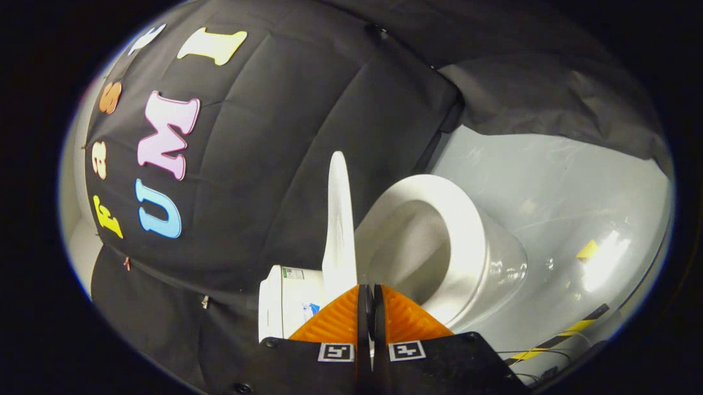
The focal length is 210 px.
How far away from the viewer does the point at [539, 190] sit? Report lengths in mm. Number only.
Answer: 546
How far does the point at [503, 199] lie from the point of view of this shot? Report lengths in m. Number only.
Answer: 0.69
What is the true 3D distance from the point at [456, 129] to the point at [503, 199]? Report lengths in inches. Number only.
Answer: 24
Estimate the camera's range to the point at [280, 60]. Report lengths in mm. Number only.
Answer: 547
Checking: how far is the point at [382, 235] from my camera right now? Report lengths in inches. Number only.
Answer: 23
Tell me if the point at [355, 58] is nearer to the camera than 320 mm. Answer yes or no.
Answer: no
